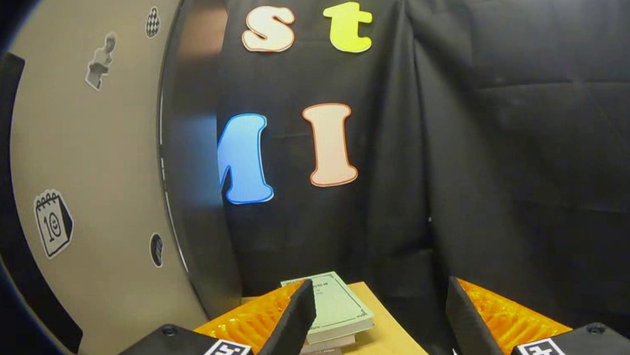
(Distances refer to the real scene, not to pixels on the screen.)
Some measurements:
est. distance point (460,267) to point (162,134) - 819mm.
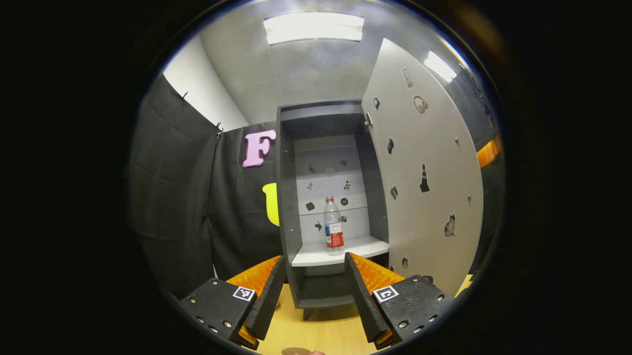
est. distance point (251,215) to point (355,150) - 768mm.
